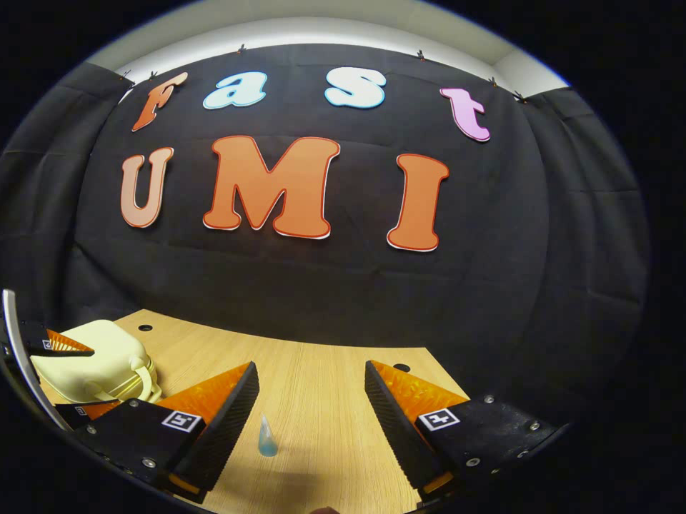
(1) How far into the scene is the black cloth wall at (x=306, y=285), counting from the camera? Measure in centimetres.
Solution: 61.3cm
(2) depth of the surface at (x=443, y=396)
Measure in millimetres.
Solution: 89mm
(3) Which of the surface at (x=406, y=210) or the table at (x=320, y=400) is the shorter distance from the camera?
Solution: the table at (x=320, y=400)
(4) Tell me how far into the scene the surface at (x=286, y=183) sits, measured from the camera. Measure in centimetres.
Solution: 53.9cm
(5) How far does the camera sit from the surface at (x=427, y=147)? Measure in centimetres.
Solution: 54.4cm
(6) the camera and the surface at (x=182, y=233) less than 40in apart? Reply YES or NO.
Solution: YES
